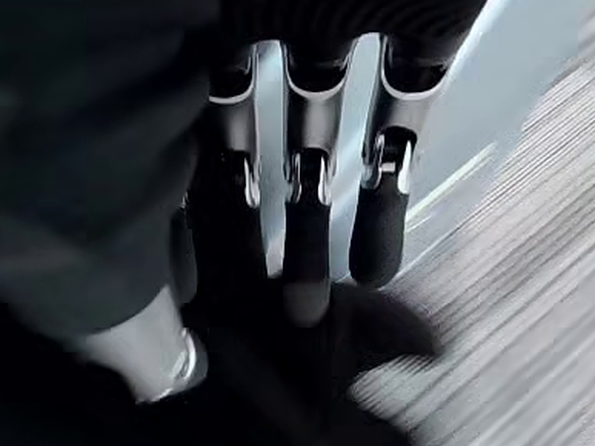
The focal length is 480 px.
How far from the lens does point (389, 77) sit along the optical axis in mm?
110

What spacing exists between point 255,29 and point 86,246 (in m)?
0.04

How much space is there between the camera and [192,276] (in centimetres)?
10.8

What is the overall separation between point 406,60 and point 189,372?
87mm

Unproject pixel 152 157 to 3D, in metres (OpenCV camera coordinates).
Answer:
(-0.020, -0.009, 0.067)

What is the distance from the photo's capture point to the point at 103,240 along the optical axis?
69 mm

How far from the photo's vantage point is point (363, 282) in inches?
7.10

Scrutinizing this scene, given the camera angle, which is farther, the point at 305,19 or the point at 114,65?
the point at 305,19

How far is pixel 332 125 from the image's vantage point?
0.14m

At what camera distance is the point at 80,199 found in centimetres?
6.2

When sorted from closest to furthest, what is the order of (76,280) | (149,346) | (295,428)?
1. (76,280)
2. (149,346)
3. (295,428)

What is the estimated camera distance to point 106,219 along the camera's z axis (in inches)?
2.59

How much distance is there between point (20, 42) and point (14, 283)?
3.1cm

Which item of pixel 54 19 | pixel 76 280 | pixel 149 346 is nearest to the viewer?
pixel 54 19

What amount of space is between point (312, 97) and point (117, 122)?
7.0 cm

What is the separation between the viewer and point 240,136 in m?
0.14

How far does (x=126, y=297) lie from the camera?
86 millimetres

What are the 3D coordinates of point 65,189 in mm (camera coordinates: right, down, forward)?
(-29, -4, 60)

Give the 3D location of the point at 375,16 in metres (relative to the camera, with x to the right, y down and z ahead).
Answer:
(0.012, -0.032, 0.085)

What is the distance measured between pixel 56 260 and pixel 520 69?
0.25m

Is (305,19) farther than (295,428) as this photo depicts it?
No

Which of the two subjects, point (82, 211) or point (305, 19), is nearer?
point (82, 211)
